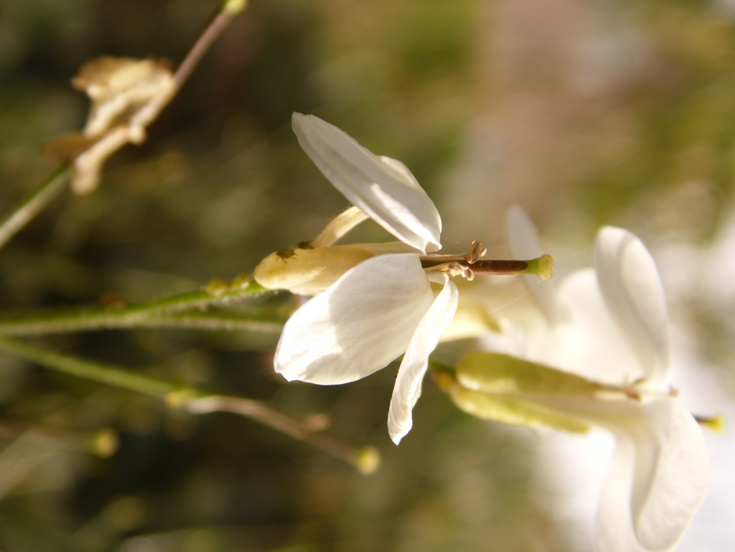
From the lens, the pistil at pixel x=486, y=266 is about 3 centimetres away.
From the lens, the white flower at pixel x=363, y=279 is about 3 centimetres away.
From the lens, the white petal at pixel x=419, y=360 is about 3 centimetres away.
